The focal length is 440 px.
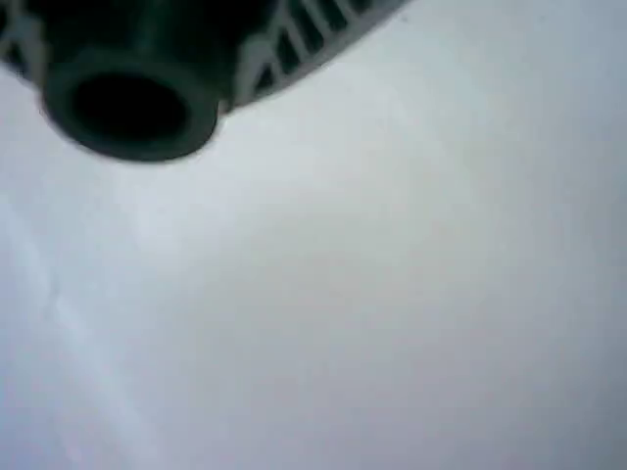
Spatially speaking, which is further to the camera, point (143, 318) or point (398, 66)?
point (143, 318)

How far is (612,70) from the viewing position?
5.73 inches

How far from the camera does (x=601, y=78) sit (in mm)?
147

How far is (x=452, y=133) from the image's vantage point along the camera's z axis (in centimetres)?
15.9

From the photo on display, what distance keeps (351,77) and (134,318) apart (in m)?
0.15

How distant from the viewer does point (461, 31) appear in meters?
0.14

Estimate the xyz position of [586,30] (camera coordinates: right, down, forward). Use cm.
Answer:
(8.7, -6.2, 13.9)

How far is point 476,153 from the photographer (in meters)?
0.16

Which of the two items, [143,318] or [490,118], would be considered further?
[143,318]

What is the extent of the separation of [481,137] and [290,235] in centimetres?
8.2

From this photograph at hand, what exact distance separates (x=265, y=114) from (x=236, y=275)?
7.6cm

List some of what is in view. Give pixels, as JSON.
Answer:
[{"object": "dark sleeve", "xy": [132, 108]}]

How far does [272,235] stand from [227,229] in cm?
1.9

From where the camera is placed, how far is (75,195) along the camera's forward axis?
0.581 ft

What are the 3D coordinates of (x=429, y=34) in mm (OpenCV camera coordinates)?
(38, -61, 141)

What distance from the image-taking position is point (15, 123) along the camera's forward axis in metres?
0.16

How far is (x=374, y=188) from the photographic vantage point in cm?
17.2

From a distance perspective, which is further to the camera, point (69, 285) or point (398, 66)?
point (69, 285)
